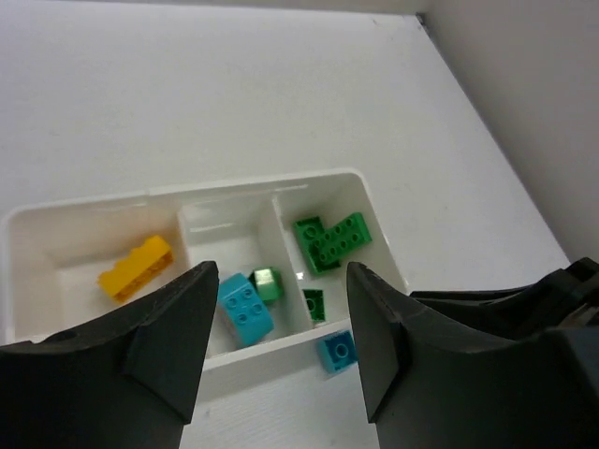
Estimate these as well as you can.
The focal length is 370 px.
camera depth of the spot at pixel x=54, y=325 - 0.291m
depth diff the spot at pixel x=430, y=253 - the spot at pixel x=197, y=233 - 0.112m
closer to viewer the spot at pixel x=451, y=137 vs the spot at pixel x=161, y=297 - the spot at pixel x=161, y=297
